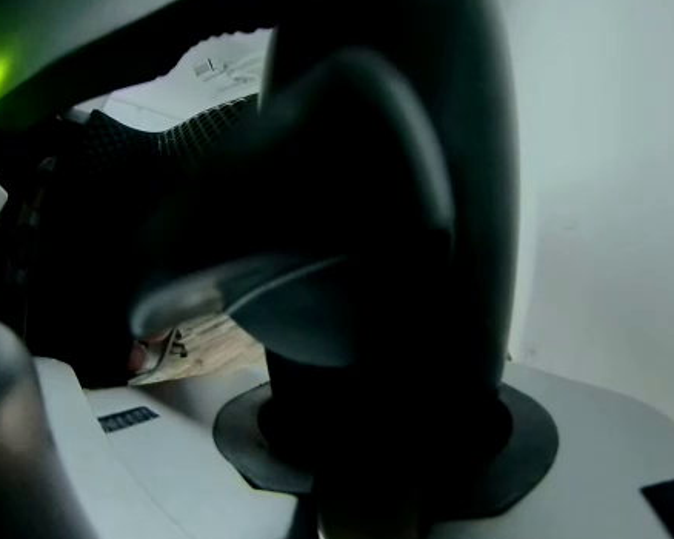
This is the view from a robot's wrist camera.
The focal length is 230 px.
Please give distance of the point at 588,153 from the point at 593,230.
[A] 50 centimeters
[B] 80 centimeters
[C] 31 centimeters
[D] 19 centimeters
C
depth from camera for the point at 246,83
[A] 2331 centimeters
[B] 270 centimeters
[C] 553 centimeters
[D] 1136 centimeters
B
Is the point at 590,253 out past 40 centimeters from the camera?
[A] Yes
[B] No
A
I need the actual distance from the point at 246,83 to the point at 590,253, not the on-screen one.
[A] 406 centimeters
[B] 237 centimeters
A
How far is the point at 593,230 from where the picture was taken?
[A] 100 centimeters
[B] 52 centimeters
[C] 14 centimeters
[D] 27 centimeters
B
Work out how far the point at 588,153 is from the camera's viewpoint.
[A] 102 centimeters
[B] 47 centimeters
B
